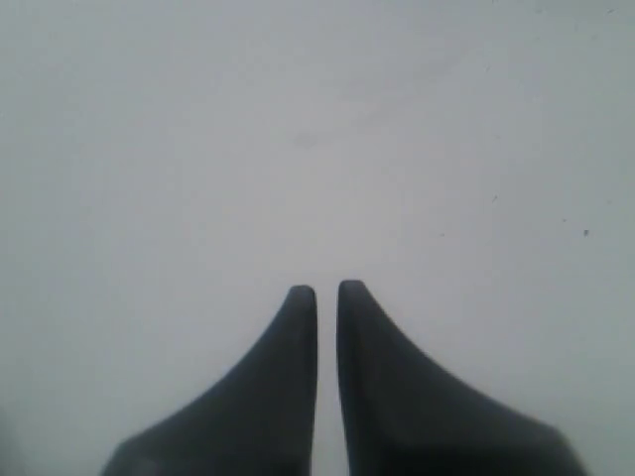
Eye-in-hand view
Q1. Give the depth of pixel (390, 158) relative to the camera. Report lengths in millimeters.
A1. That's 543 millimeters.

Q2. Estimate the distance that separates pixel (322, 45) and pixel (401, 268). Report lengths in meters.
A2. I get 0.266 meters.

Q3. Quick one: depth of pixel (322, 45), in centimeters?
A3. Depth: 55.5 centimeters.

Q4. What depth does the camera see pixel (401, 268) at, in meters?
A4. Somewhere near 0.539 meters.

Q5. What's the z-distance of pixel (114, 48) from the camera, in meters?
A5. Maybe 0.585 meters.

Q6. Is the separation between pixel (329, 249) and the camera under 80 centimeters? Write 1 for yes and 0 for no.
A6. 1

